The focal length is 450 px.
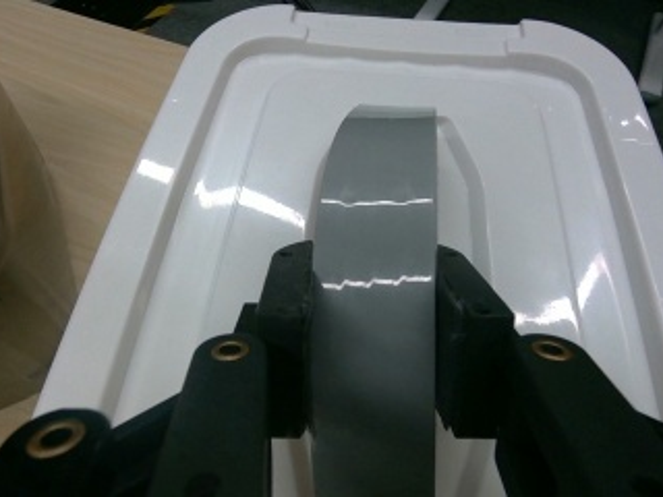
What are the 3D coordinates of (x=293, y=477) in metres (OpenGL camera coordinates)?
(-0.008, -0.047, -0.092)

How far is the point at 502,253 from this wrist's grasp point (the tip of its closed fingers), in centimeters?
4.5

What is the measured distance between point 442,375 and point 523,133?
11.8cm

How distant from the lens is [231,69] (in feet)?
0.582

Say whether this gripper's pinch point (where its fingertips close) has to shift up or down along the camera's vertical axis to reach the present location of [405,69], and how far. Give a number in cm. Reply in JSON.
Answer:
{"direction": "up", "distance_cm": 7.8}

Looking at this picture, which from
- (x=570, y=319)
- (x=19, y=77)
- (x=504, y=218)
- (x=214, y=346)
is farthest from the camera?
(x=19, y=77)

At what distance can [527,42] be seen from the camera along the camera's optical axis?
18.0 centimetres

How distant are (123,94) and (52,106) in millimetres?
58

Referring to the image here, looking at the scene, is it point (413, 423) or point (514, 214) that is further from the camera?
point (514, 214)

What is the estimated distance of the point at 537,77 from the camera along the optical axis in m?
0.178

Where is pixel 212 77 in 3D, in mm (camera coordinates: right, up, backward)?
(-45, 65, -170)

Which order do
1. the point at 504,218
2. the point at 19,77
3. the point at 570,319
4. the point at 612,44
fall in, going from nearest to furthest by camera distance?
the point at 570,319 < the point at 504,218 < the point at 19,77 < the point at 612,44

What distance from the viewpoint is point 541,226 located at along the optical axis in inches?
5.39

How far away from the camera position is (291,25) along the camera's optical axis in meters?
0.184

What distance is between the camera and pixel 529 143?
6.37 inches

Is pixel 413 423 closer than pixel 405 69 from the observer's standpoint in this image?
Yes

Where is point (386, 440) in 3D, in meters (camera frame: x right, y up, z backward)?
(0.010, -0.033, -0.078)

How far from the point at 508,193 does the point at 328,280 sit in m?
0.090

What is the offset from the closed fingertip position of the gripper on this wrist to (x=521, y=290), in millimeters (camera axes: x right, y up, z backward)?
(43, -5, -8)

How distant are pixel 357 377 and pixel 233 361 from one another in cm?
2.3

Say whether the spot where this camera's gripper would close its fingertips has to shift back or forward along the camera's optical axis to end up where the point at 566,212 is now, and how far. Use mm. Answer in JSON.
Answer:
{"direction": "forward", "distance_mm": 28}

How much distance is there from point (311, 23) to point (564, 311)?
14.7cm

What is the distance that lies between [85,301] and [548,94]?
17.4cm

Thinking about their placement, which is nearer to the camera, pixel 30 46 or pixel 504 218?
pixel 504 218

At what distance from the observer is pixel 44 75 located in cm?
39.8

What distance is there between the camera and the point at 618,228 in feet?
0.446

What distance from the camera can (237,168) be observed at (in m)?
0.153
